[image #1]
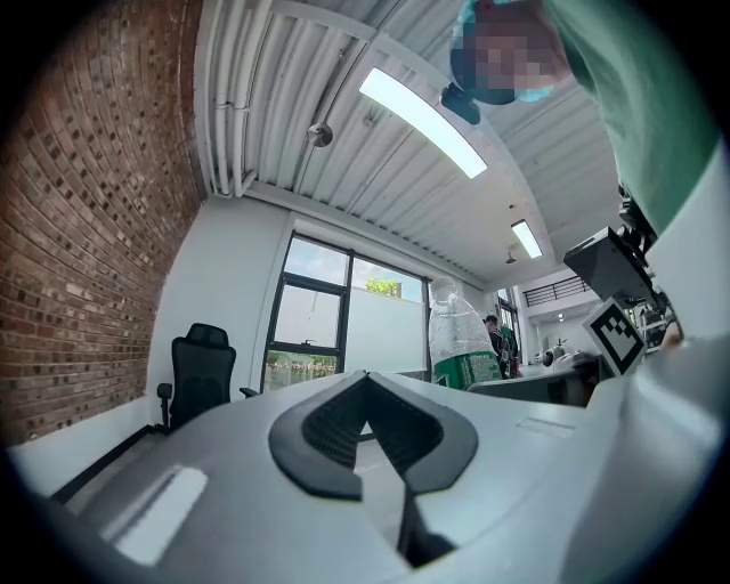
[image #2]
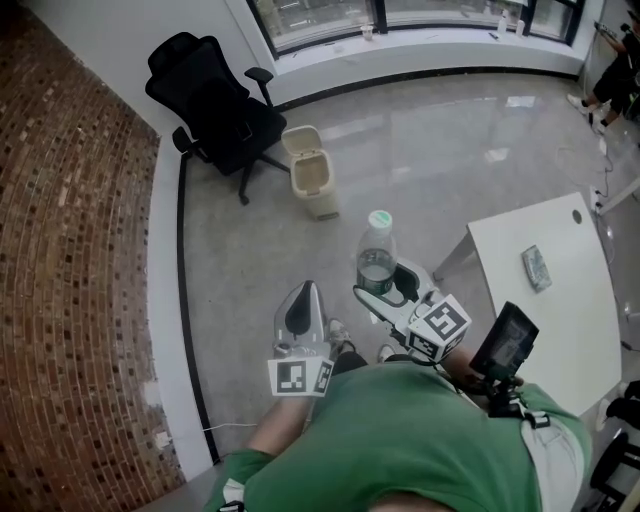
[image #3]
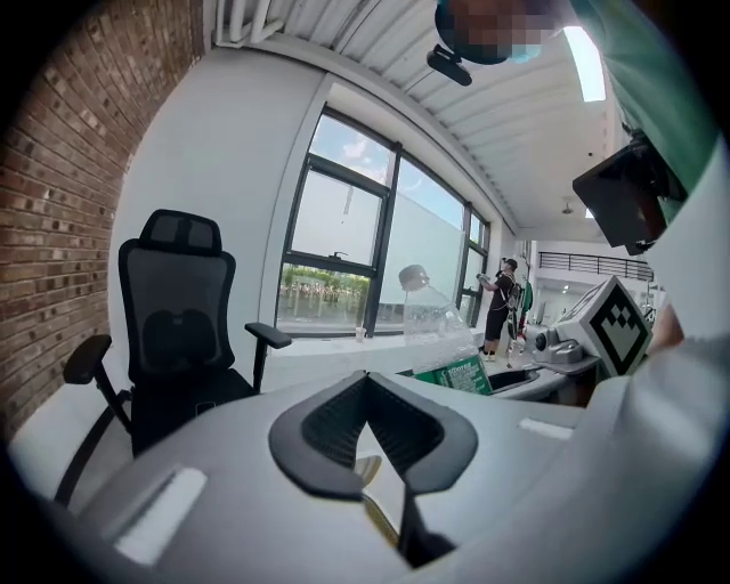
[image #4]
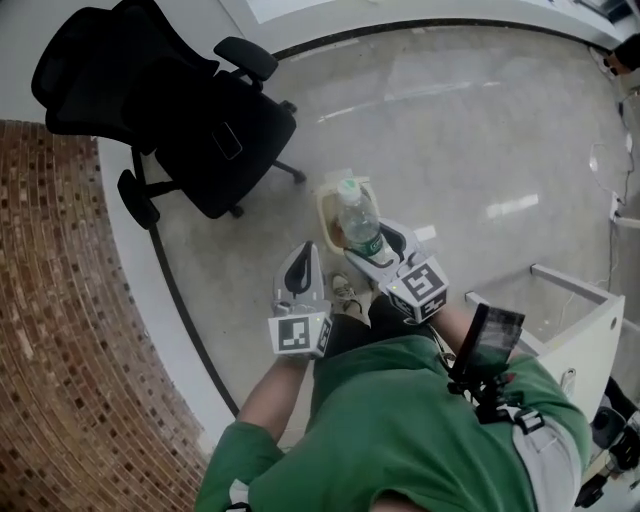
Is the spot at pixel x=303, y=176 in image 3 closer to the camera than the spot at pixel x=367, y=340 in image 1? yes
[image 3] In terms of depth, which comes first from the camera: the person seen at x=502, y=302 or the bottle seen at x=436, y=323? the bottle
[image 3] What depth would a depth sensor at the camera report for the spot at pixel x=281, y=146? about 0.84 metres
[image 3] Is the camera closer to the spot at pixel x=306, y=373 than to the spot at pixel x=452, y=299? yes
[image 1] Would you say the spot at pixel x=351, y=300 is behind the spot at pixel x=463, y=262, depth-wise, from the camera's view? no
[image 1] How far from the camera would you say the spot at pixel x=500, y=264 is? about 3.14 metres
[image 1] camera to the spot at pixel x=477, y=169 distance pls about 1.13 metres
